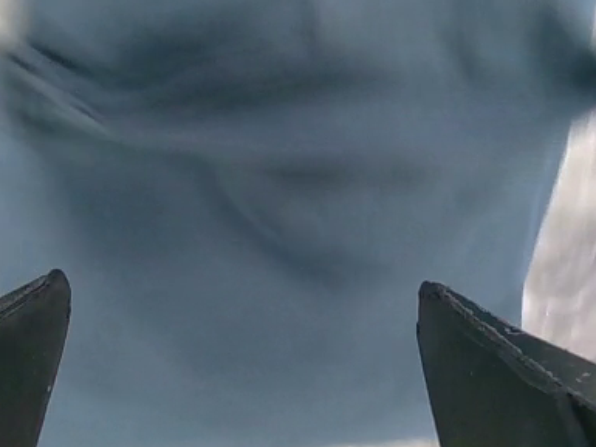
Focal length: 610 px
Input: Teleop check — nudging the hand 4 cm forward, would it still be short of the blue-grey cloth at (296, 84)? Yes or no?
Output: Yes
